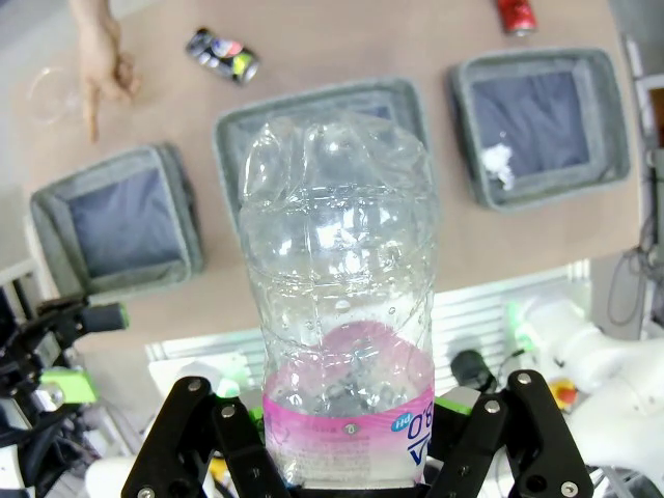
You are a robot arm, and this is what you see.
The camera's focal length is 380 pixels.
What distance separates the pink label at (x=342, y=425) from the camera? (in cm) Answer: It's roughly 9.3 cm from the lens.
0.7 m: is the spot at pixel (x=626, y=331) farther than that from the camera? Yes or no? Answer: yes
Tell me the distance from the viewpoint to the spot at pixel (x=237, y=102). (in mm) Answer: I'd estimate 545 mm.
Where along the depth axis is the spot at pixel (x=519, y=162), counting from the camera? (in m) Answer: It's 0.549 m away.
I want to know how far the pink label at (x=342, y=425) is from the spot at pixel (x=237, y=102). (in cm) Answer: Around 55.4 cm.
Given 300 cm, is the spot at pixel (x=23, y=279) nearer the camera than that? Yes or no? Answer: yes
